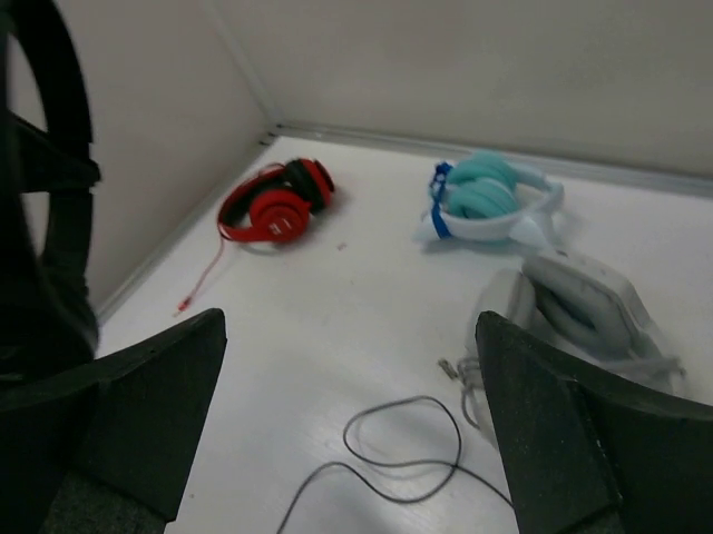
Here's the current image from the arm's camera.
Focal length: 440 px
Input: Suppose the round earcup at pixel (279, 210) and the slim black headphones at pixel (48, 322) were shifted, keeping their distances from the camera, so it looked straight through both. Which would be at the back, the round earcup or the slim black headphones?
Output: the round earcup
Input: A puck slides from the slim black headphones horizontally toward the right border of the image. Will it go over the image's central vertical line?
Output: yes
